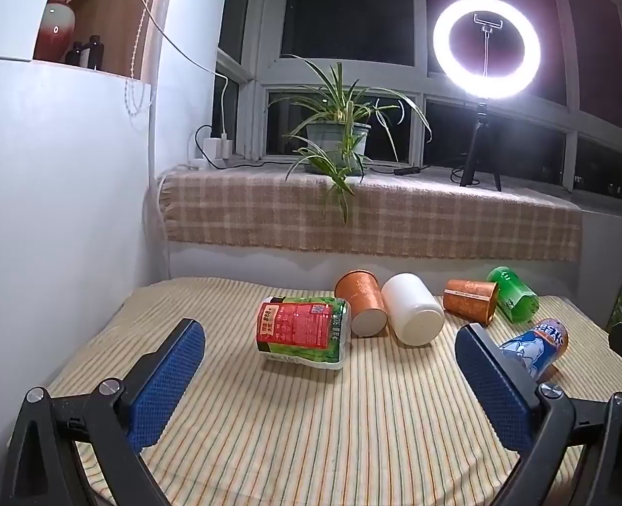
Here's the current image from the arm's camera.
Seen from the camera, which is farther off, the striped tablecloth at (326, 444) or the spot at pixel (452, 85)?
the spot at pixel (452, 85)

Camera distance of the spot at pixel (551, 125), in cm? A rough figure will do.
108 centimeters

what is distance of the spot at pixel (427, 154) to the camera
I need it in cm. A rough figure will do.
124 centimeters

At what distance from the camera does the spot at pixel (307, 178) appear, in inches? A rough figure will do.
21 inches

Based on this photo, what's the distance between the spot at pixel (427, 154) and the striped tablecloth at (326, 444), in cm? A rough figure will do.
128 centimeters

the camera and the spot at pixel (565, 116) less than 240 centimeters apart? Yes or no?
yes

